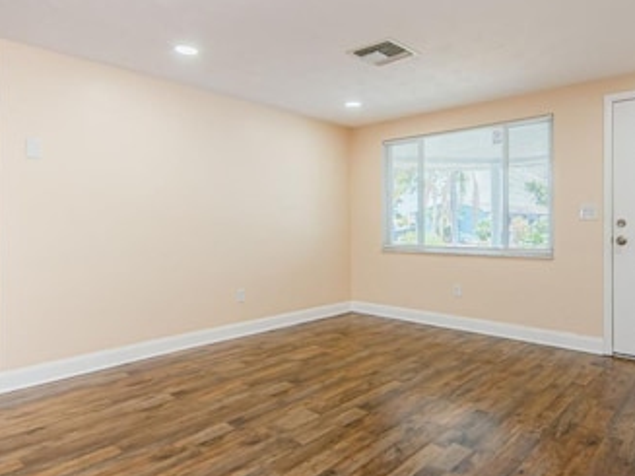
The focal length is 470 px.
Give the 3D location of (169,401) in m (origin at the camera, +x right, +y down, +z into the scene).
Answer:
(-0.91, 1.02, 2.96)

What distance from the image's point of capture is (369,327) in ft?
16.4

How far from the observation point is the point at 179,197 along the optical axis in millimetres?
4245

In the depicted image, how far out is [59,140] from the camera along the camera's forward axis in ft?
11.5

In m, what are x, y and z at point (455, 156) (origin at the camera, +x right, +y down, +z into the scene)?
(1.49, -0.87, 5.03)

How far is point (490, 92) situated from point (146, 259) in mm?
3383

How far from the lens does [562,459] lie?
2.12 m

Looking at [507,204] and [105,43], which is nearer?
[105,43]

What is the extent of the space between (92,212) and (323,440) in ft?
8.15

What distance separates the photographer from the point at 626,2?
101 inches

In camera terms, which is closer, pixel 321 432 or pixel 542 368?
pixel 321 432

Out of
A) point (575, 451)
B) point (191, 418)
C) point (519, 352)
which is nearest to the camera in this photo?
point (575, 451)

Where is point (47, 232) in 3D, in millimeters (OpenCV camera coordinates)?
(-1899, -36, 3440)

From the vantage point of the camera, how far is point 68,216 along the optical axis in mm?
3553

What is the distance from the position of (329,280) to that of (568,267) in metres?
2.64

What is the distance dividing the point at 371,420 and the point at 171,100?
10.2 ft

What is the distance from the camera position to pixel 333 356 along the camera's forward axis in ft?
12.8

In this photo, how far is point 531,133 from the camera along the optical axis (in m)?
4.41

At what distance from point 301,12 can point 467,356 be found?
284 cm

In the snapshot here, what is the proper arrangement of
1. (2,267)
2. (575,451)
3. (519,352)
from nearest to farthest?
1. (575,451)
2. (2,267)
3. (519,352)

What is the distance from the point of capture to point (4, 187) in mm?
3239

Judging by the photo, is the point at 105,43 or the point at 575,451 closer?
the point at 575,451

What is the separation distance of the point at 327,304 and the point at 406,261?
3.54 ft
